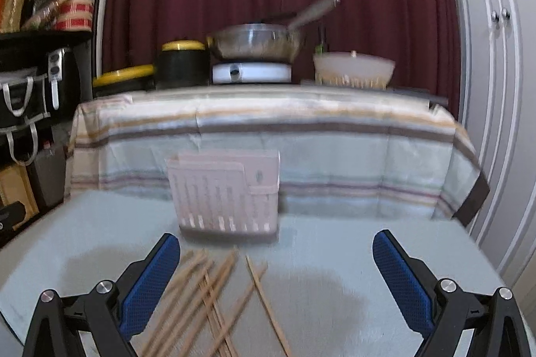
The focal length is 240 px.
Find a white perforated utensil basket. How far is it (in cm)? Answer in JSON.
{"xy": [226, 192], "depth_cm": 37.0}
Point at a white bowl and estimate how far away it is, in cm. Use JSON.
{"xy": [335, 68], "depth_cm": 56.1}
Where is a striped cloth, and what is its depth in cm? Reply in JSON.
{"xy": [359, 153], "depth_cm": 52.1}
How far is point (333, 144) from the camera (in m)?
0.524
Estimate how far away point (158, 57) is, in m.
0.697
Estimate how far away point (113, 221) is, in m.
0.434
